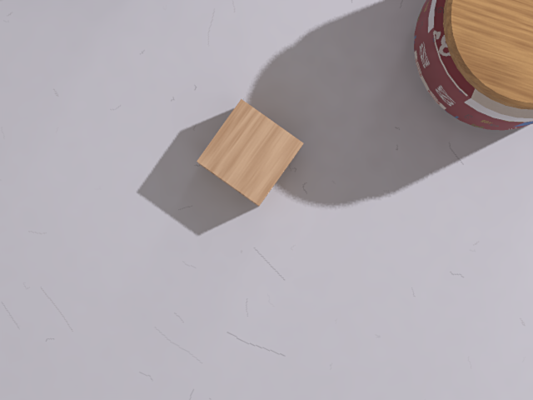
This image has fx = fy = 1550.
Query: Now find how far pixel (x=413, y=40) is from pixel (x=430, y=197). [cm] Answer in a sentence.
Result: In the real scene, pixel (x=430, y=197) and pixel (x=413, y=40) are separated by 8.3 cm, point to point.
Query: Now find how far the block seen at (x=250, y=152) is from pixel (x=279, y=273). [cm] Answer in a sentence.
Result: In the real scene, pixel (x=279, y=273) and the block seen at (x=250, y=152) are separated by 7.4 cm, point to point.
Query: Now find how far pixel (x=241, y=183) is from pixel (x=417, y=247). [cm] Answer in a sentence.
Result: In the real scene, pixel (x=417, y=247) and pixel (x=241, y=183) are separated by 10.5 cm, point to point.
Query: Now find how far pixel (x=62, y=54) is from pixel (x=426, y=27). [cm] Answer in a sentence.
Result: In the real scene, pixel (x=426, y=27) and pixel (x=62, y=54) are separated by 19.5 cm, point to point.
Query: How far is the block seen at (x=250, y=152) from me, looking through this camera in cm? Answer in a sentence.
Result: The block seen at (x=250, y=152) has a depth from the camera of 77.4 cm.
